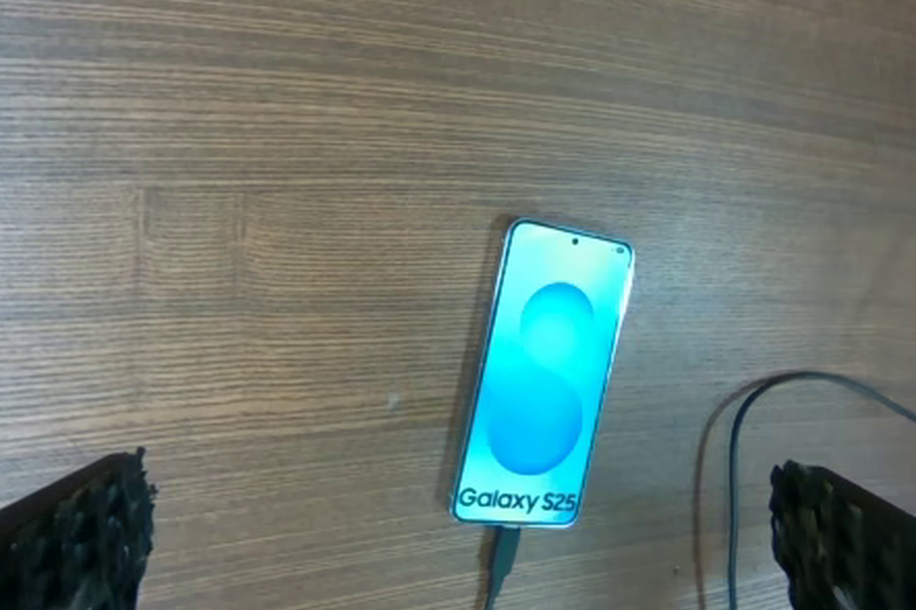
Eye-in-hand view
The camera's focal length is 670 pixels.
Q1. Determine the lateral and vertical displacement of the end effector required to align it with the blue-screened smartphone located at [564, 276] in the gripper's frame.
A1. 4.3 centimetres right, 7.9 centimetres down

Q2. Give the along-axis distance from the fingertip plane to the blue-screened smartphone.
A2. ~21.6 centimetres

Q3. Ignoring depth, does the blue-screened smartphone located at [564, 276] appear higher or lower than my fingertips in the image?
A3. higher

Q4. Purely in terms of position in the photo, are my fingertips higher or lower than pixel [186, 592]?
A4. higher

